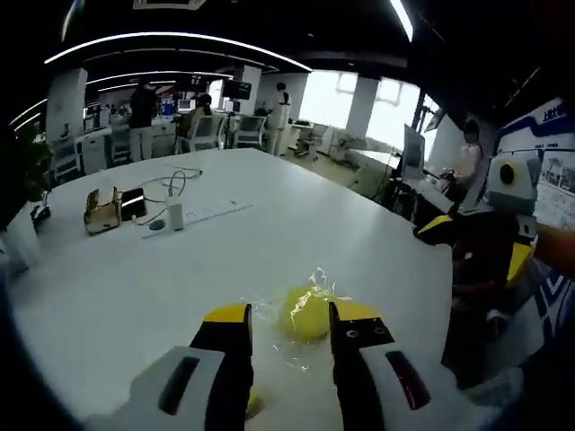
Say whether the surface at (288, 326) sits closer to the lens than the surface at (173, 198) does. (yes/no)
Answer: yes
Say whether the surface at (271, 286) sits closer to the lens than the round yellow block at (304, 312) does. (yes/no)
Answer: no
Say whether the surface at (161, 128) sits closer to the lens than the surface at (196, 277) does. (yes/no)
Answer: no
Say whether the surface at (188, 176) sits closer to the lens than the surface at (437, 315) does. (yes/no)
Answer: no
